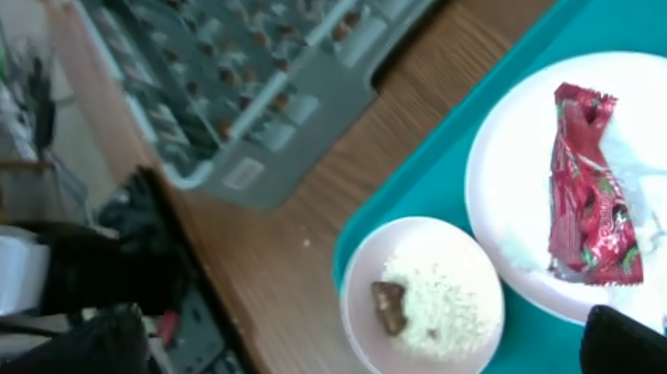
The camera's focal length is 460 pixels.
Question: i need the depth for the spot at pixel x=439, y=269
In inches, please. Roughly is fine. Digits only.
Answer: 13

Question: Which one is more in the foreground, the spot at pixel x=184, y=205 or the spot at pixel x=405, y=179?
Answer: spot at pixel x=405, y=179

Question: From the spot at pixel x=468, y=66, how far is the spot at pixel x=524, y=165? In inches, please. Roughly is fine. Digits only.
Answer: 4

Question: Can you see whether the spot at pixel x=524, y=165 or the spot at pixel x=404, y=66 is farther from the camera?
Answer: spot at pixel x=404, y=66

Question: Next, the distance between the spot at pixel x=184, y=205 and the spot at pixel x=439, y=269. In inches, please. Roughly is fine. Digits only.
Answer: 12

